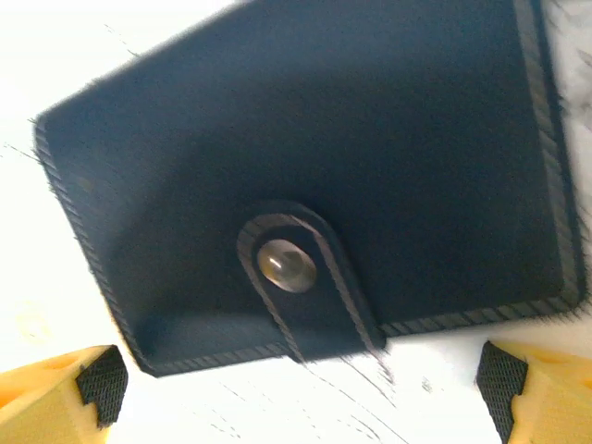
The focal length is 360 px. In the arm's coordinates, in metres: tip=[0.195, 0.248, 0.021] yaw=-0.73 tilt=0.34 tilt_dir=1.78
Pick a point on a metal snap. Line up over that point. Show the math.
Metal snap: at (285, 264)
Spot straight below the gripper: (303, 359)
Error right in the picture: about -0.002 m
Error up in the picture: about 0.028 m
Picture right, in the arm's axes = (cos(yaw), sin(yaw)) = (cos(-0.73), sin(-0.73)) = (0.745, -0.667)
Picture up, in the arm's axes = (-sin(yaw), cos(yaw)) = (0.667, 0.745)
Move = error right * picture right + error up * picture up = -0.002 * (0.745, -0.667) + 0.028 * (0.667, 0.745) = (0.017, 0.022) m
Goal = tip + move = (0.195, 0.248) + (0.017, 0.022) = (0.212, 0.270) m
Length of the move = sqrt(0.017^2 + 0.022^2) = 0.028 m
Lined up already (within 0.02 m)? 0.028 >= 0.02, so no
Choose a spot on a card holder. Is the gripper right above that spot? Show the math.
Card holder: at (306, 166)
Spot straight below the gripper: (303, 359)
Error right in the picture: about 0.003 m
Error up in the picture: about 0.049 m
Picture right, in the arm's axes = (cos(yaw), sin(yaw)) = (cos(-0.73), sin(-0.73)) = (0.745, -0.667)
Picture up, in the arm's axes = (-sin(yaw), cos(yaw)) = (0.667, 0.745)
Move = error right * picture right + error up * picture up = 0.003 * (0.745, -0.667) + 0.049 * (0.667, 0.745) = (0.035, 0.035) m
Goal = tip + move = (0.195, 0.248) + (0.035, 0.035) = (0.230, 0.283) m
Length of the move = sqrt(0.035^2 + 0.035^2) = 0.049 m
Lined up (within 0.02 m)? 0.049 >= 0.02, so no
